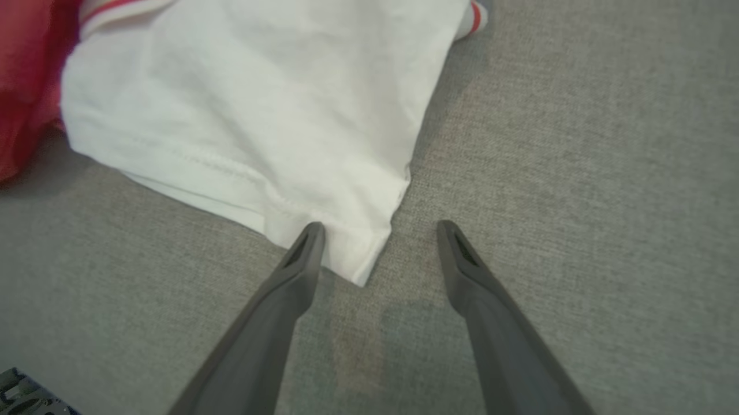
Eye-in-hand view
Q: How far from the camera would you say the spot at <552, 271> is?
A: It's about 9.7cm away.
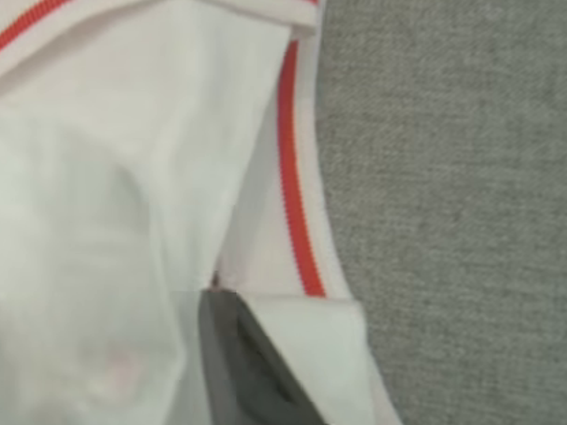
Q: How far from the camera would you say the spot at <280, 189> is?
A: It's about 14.4cm away.
